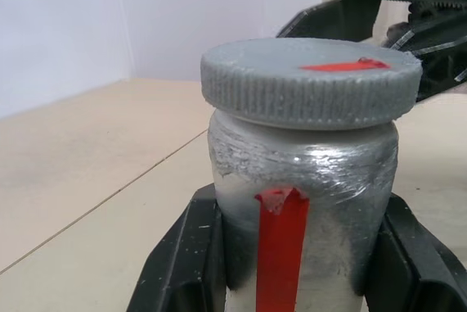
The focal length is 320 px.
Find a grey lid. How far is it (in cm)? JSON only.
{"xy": [311, 79], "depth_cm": 5.3}
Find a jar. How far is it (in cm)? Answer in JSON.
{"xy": [303, 219], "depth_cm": 6.2}
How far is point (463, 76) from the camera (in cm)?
9.6
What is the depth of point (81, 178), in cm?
33.8
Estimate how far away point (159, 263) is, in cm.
6.2
